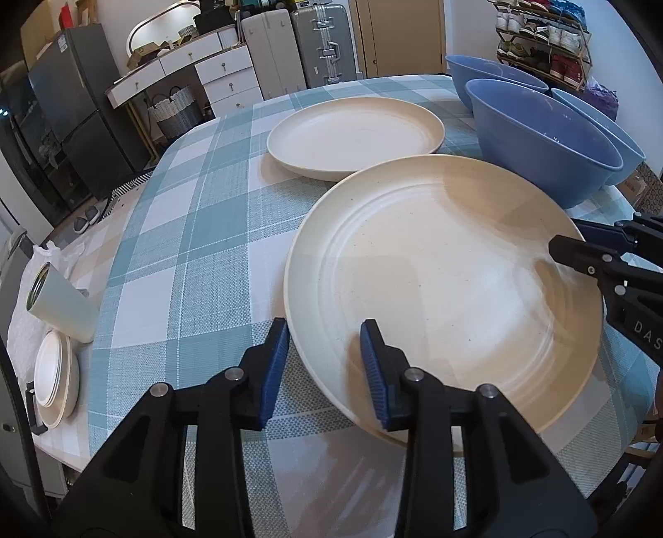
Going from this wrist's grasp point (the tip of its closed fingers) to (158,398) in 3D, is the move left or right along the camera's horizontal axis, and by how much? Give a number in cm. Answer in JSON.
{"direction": "left", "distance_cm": 5.4}

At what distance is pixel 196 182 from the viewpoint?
0.351m

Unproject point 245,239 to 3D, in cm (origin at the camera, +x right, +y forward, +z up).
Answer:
(-8.2, 25.4, 2.1)

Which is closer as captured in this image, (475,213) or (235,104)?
(475,213)

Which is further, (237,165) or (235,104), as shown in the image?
(235,104)

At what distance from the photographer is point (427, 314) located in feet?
0.524

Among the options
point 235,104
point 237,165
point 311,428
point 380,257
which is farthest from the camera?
point 235,104

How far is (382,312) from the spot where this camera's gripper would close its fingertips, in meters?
0.052

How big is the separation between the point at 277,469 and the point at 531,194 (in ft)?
0.953

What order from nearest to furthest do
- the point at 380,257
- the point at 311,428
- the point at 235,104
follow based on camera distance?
the point at 311,428, the point at 380,257, the point at 235,104

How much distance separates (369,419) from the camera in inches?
3.88

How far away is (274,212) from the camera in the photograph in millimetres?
271

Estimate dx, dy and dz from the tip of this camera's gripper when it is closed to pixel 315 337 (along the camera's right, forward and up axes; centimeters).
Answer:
(-0.5, 1.1, -1.0)

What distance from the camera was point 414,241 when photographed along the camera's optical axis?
0.636 feet

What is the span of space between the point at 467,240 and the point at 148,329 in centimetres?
30.7

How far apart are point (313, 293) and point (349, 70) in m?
2.198

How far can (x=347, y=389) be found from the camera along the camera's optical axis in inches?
4.65

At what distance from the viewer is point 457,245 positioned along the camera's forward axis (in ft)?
0.612

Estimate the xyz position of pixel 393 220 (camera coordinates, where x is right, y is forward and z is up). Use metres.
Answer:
(0.057, 0.206, 0.032)

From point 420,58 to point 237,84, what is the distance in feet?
6.881

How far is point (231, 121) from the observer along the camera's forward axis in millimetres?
494

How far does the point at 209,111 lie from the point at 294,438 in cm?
237.9

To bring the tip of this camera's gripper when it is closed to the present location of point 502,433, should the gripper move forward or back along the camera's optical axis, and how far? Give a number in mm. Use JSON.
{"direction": "back", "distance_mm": 80}

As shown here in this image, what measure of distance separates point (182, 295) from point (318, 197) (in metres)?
0.176

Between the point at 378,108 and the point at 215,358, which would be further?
the point at 378,108

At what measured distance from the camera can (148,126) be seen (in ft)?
5.994

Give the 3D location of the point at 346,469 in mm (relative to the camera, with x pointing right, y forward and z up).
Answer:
(14, 118, -131)
